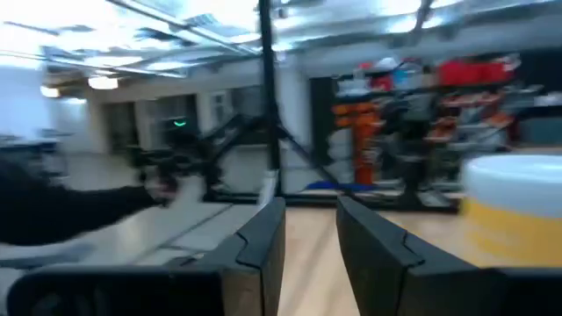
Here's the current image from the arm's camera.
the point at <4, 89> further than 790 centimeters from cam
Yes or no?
no
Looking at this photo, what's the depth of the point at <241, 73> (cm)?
422.7 centimeters
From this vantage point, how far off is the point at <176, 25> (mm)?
3792 millimeters
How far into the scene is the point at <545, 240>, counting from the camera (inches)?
7.8 inches
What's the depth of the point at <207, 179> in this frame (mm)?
896 millimeters
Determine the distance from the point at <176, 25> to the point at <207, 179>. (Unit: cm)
364.7 centimeters
